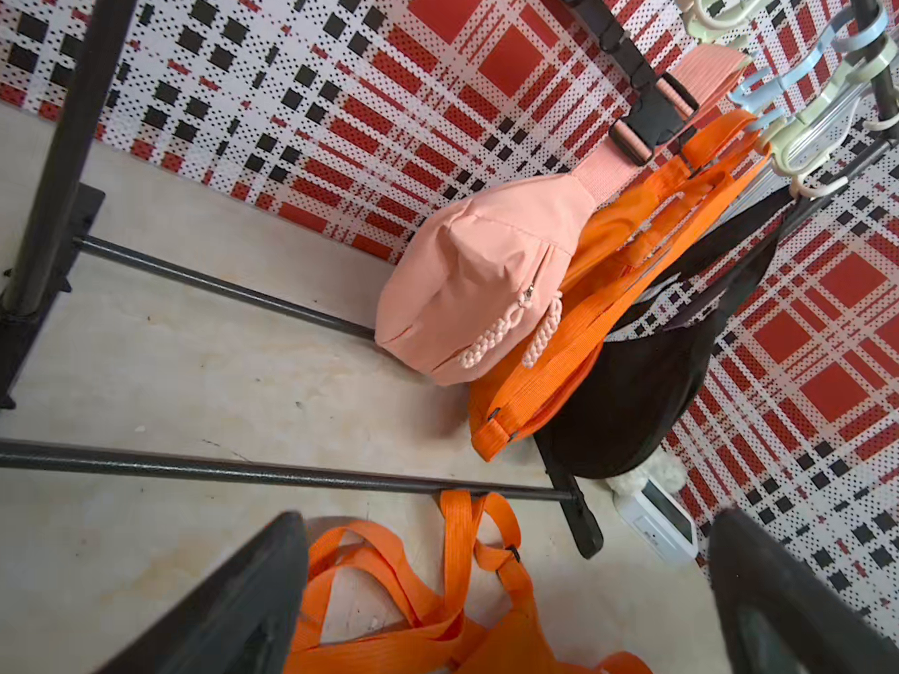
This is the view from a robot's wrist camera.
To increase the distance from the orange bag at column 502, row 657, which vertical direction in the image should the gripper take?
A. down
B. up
B.

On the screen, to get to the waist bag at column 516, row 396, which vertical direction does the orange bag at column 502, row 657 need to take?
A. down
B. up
B.

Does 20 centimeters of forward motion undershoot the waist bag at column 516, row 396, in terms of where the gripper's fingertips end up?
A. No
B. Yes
B.

